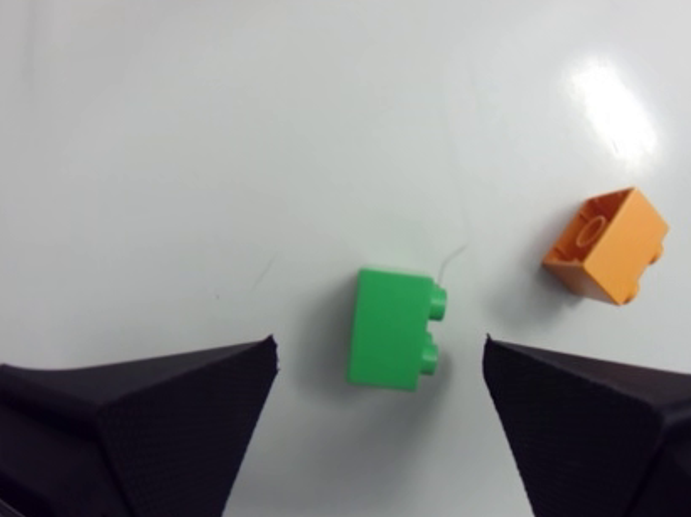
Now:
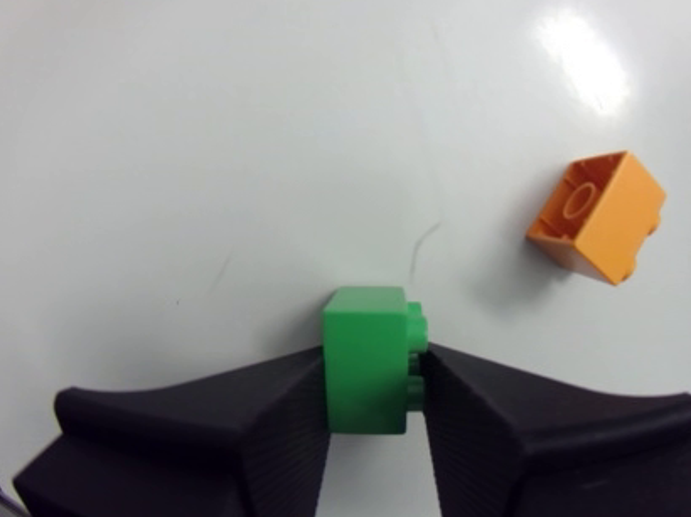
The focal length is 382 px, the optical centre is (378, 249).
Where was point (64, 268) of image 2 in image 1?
[110, 255]
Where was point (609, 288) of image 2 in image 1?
[613, 310]
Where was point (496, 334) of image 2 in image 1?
hidden
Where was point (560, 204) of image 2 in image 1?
[574, 235]
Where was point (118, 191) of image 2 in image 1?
[174, 190]
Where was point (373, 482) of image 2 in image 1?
[382, 485]
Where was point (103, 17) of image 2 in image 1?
[171, 30]
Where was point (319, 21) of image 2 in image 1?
[371, 58]
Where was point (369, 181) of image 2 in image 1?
[407, 203]
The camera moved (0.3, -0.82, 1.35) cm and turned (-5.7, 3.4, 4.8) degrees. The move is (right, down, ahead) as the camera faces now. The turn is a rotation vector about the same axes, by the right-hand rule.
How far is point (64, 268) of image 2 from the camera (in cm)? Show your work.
Same point in image 1: (110, 255)
Lens distortion: too large to triangulate
Estimated depth ~ 11.6 cm
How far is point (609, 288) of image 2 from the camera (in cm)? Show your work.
Same point in image 1: (613, 310)
Lens distortion: too large to triangulate
Estimated depth ~ 11.8 cm
